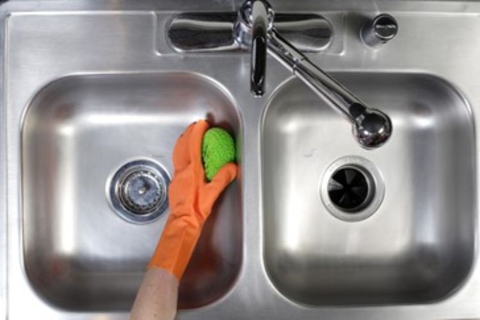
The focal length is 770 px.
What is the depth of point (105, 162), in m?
1.324
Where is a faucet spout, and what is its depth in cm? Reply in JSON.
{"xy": [333, 94], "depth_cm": 105.9}
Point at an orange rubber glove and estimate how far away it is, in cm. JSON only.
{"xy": [189, 201], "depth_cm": 126.8}
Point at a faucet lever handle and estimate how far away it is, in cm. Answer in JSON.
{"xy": [258, 62], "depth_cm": 102.7}
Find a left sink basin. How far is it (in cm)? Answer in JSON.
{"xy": [83, 173], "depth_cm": 131.6}
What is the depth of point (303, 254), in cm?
131.6
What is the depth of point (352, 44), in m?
1.238
